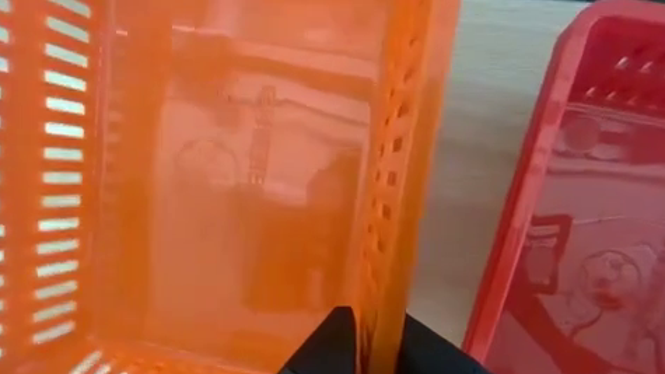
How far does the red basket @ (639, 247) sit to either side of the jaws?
Right 12.0 cm

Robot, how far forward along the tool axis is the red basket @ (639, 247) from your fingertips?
7.9 cm

